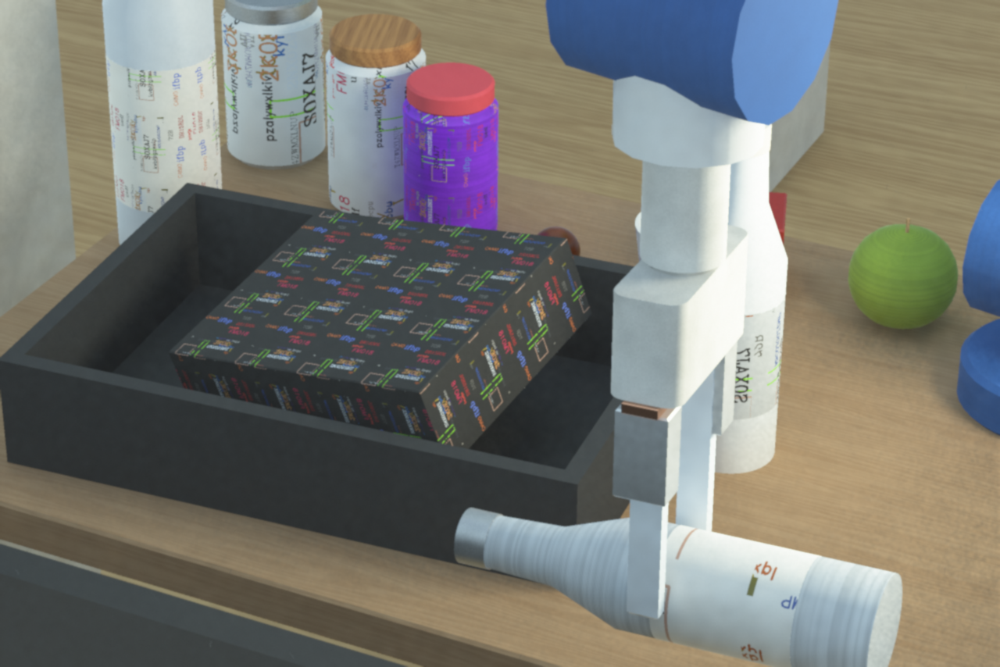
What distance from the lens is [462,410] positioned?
164.6 cm

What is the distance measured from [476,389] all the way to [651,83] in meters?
0.421

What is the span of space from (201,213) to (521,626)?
457 mm

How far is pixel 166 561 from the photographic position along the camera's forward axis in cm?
165.4

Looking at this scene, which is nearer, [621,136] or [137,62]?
[621,136]

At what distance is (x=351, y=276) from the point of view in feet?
5.734

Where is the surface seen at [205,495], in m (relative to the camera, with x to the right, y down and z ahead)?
(-0.180, 0.099, 1.687)

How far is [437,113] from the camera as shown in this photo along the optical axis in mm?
1910

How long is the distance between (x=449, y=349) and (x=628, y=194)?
6.065ft

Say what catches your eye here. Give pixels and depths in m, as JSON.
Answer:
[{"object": "box", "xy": [391, 325], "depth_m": 1.684}]

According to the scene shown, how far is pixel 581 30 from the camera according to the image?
127.1 cm

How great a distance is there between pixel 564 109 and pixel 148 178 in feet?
5.887

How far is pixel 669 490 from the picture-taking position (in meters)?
1.346

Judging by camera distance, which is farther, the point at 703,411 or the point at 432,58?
the point at 432,58

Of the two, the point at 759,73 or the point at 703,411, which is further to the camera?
the point at 703,411

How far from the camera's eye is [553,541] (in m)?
1.431

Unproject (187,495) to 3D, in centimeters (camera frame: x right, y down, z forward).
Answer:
(-19.2, 10.0, 169.2)

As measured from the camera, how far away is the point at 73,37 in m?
3.874
